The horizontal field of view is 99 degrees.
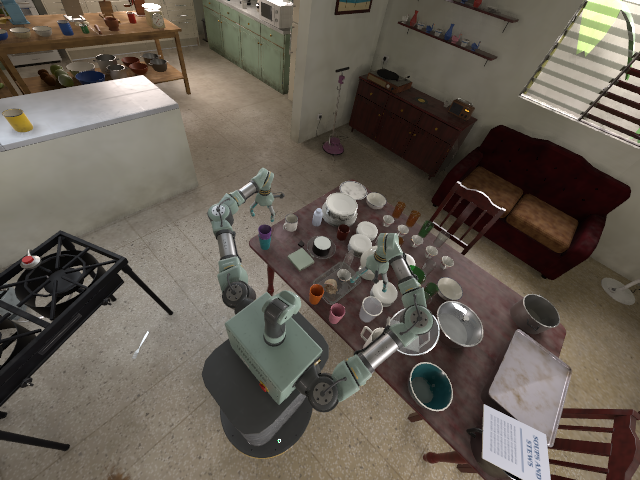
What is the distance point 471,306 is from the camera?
1649 millimetres

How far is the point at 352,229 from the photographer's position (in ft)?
6.233

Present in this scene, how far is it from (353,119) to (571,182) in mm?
2699

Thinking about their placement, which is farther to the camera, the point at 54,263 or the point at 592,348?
the point at 592,348

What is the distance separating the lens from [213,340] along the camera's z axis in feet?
6.655

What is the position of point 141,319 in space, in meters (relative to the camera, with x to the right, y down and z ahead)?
(-1.337, 0.596, 2.045)

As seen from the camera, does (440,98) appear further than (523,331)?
Yes

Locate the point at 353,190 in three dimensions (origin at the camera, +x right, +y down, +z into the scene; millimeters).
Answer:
(264, -391, 2154)

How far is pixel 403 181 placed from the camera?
3.629 meters

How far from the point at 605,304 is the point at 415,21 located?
3700 mm

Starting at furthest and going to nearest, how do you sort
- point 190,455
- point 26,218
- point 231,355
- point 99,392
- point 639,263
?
point 639,263
point 26,218
point 99,392
point 190,455
point 231,355

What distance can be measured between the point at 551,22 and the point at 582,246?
210.5 cm

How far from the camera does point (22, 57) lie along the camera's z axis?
389.4 centimetres

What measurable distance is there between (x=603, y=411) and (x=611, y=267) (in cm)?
281.4

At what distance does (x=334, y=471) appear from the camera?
5.453 ft

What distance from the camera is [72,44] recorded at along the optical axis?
2991mm

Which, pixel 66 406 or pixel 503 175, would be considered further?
pixel 503 175

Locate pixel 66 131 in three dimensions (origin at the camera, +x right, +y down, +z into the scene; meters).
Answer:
(-1.762, -0.754, 1.897)

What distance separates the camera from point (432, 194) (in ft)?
11.635

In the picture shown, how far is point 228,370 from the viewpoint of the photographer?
0.950 meters

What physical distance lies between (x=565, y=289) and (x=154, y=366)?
12.644 ft

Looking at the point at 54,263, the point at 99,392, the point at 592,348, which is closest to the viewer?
the point at 54,263

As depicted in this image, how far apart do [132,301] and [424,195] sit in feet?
10.812
